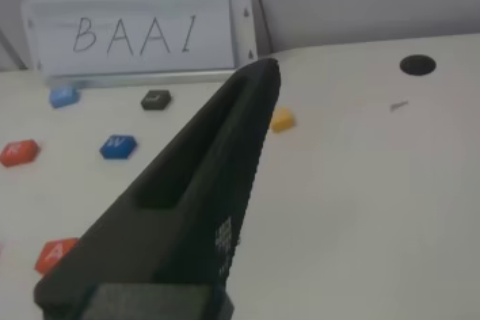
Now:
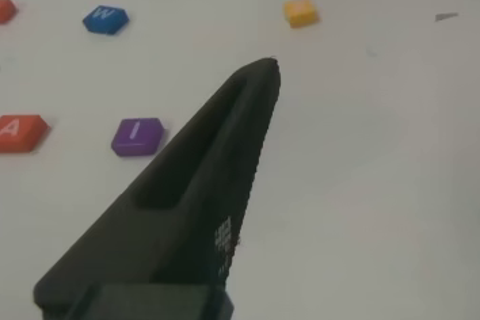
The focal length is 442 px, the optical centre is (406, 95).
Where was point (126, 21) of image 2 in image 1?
[135, 145]
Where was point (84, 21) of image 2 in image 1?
[100, 150]
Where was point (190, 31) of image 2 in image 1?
hidden
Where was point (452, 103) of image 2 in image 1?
[409, 180]
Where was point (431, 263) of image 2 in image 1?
[405, 311]
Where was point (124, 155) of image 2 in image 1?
hidden
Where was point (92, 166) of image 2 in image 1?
hidden
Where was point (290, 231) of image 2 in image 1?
[294, 302]
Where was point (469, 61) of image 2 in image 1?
[420, 142]
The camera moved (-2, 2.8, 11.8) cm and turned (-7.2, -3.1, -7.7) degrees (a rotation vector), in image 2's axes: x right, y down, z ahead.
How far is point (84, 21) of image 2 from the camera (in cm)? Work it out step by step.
Same point in image 1: (100, 150)
Lens distortion: small
Without the rotation = (100, 150) rotated by (7.2, 3.1, 7.7) degrees = (134, 55)
Shift in x = 134 - 84 = 50 px
Pixels from centre = 134 - 406 = -272 px
Depth = (focal length * move right - pixels from centre * move ahead) / shift = (442 * (-2) - (-272) * 11.8) / 50 = (-884 - (-3209.6)) / 50 = 2325.6 / 50 = 46.5 cm
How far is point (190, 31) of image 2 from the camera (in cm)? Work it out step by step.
Same point in image 1: hidden, so can't triangulate
Depth by eye ~ 47.8 cm
